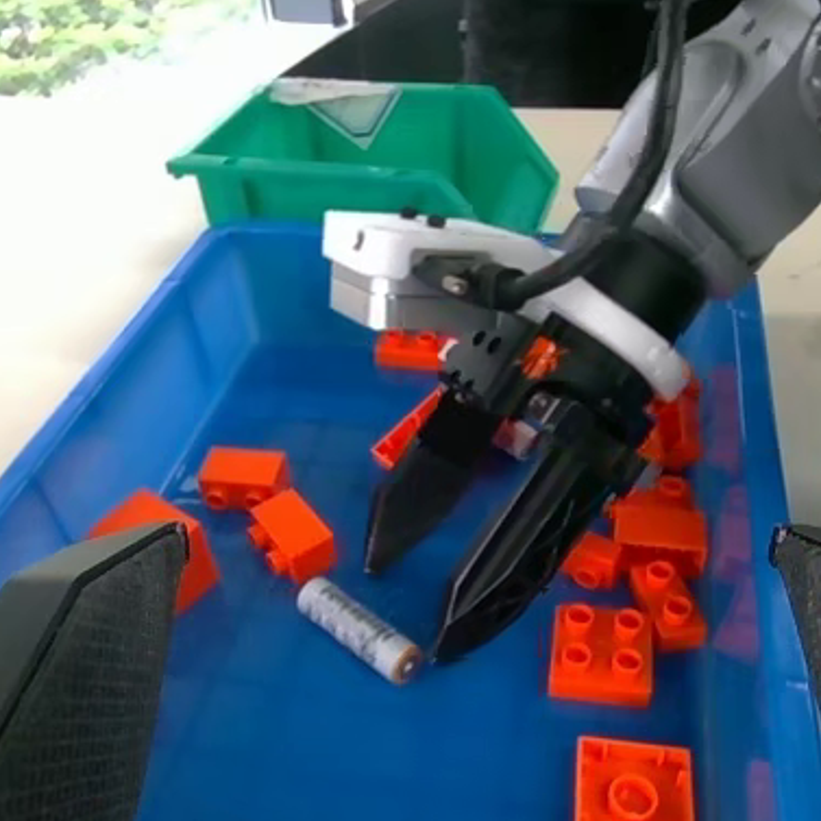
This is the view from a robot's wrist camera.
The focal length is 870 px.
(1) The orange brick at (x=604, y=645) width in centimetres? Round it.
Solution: The real-world width of the orange brick at (x=604, y=645) is close to 3 centimeters.
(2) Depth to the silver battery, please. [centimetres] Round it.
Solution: From where the picture was taken, the silver battery is about 27 centimeters away.
